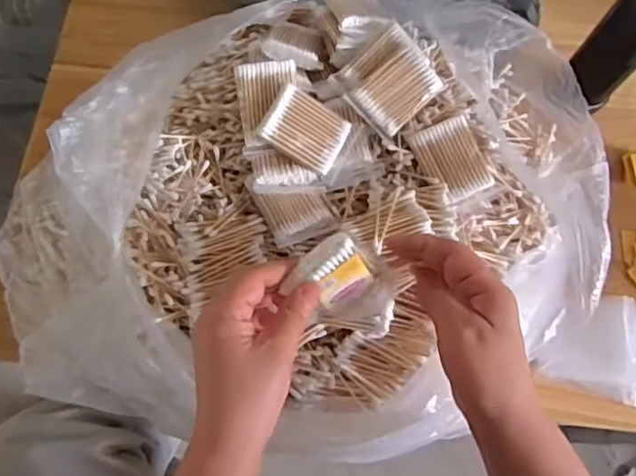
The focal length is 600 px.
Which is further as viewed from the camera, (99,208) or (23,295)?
(23,295)

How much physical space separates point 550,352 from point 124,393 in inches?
16.77

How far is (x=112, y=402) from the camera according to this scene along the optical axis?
19.41 inches

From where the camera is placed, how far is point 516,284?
56.0cm

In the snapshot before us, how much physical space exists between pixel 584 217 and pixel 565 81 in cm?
13.2

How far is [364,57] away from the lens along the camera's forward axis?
0.572 m

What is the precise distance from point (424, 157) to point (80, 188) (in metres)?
0.307

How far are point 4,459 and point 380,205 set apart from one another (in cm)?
37.1

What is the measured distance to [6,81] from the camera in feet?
3.528

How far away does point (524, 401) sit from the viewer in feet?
1.298

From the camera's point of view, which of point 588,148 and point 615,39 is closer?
point 588,148

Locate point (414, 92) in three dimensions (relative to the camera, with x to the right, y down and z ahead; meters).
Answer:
(0.090, -0.137, 0.568)

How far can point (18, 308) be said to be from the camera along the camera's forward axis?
1.788 feet

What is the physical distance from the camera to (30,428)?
1.604 feet

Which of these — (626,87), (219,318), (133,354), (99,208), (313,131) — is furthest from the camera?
(626,87)

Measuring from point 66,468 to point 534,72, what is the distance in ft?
1.788

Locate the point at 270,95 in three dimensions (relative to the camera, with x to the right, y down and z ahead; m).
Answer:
(-0.044, -0.130, 0.543)

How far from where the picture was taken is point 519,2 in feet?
2.269

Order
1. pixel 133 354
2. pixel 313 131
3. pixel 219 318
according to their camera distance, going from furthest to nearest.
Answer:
pixel 313 131, pixel 133 354, pixel 219 318

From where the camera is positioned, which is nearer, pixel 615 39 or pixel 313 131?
pixel 313 131

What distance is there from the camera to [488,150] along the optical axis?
58.3cm

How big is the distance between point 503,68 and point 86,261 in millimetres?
451

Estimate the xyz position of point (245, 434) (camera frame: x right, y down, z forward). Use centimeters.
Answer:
(-4.3, 11.8, 36.4)
